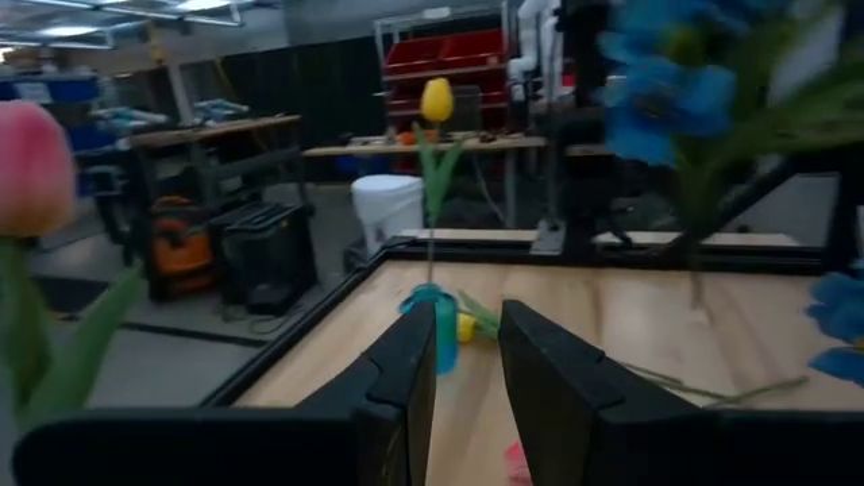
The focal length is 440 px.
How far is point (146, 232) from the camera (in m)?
2.774
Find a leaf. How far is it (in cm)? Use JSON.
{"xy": [61, 393], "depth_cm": 14.2}
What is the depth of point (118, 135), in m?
3.408
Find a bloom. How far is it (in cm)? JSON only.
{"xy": [37, 169], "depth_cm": 14.4}
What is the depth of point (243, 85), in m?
4.601
